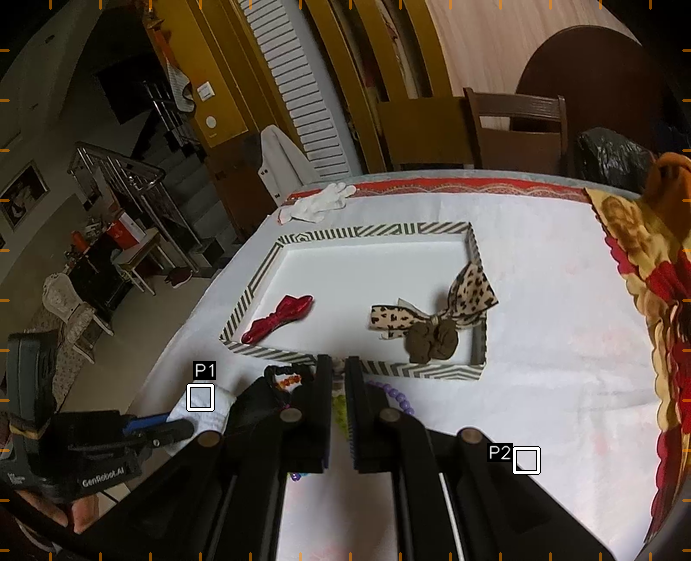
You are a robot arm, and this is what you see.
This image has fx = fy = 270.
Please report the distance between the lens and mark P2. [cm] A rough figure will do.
about 16 cm

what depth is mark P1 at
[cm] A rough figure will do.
about 20 cm

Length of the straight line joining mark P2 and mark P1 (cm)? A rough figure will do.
about 31 cm

